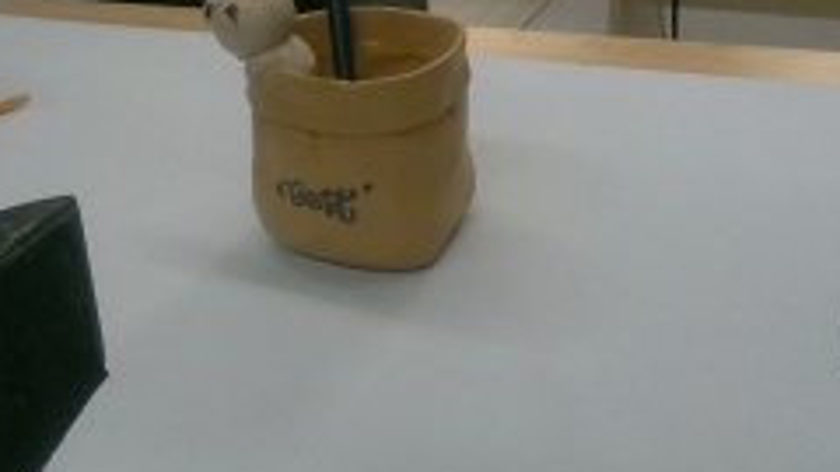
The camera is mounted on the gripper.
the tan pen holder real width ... 8 centimeters
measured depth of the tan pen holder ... 25 centimeters
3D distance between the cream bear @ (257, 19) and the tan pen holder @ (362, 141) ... 5 centimeters
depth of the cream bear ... 24 centimeters
